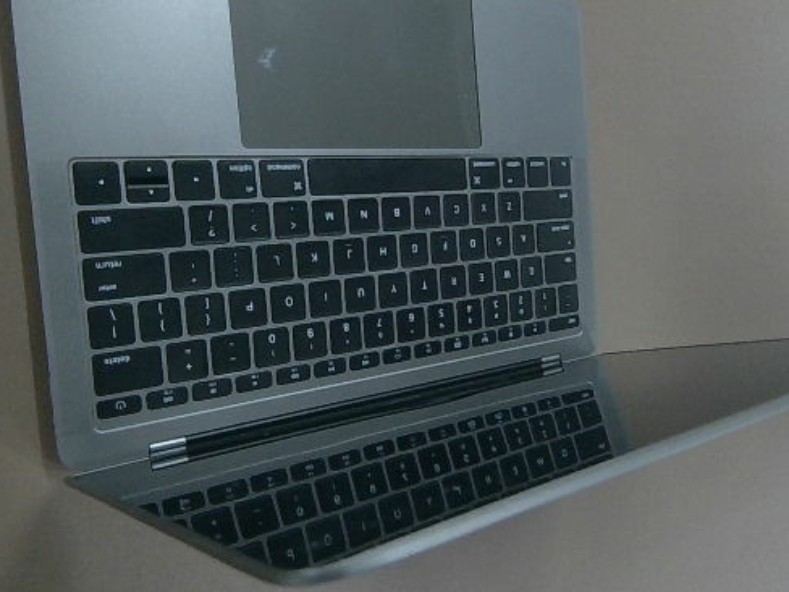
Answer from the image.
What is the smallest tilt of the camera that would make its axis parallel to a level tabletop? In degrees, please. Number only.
56
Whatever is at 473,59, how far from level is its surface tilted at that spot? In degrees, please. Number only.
1
